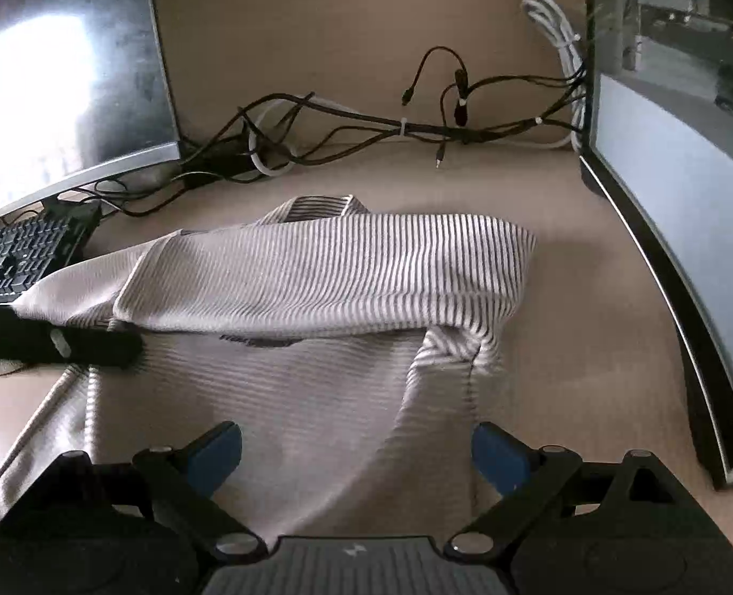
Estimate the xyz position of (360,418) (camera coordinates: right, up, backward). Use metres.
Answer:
(-0.003, -0.058, -0.186)

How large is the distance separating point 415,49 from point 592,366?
0.376m

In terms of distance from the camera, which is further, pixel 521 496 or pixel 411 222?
pixel 411 222

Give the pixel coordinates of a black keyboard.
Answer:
(13, 253)

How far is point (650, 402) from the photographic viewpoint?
0.172 metres

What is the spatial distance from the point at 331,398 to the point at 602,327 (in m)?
0.170

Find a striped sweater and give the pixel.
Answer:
[329,312]

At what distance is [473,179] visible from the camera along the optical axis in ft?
1.250

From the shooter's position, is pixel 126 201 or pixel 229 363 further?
pixel 126 201

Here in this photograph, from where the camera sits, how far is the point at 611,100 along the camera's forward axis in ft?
0.928

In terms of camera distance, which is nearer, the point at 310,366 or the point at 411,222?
the point at 310,366

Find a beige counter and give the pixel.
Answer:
(581, 344)

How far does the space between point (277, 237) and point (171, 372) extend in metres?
0.125

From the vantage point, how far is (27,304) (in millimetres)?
296

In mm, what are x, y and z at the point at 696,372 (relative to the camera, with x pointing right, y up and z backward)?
(177, -35, -157)

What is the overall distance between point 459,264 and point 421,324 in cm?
5.1

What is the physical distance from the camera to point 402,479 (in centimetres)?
15.7

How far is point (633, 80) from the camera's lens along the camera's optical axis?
0.883 feet

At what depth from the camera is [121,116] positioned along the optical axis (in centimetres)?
28.2

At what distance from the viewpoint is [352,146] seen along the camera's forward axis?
1.549ft
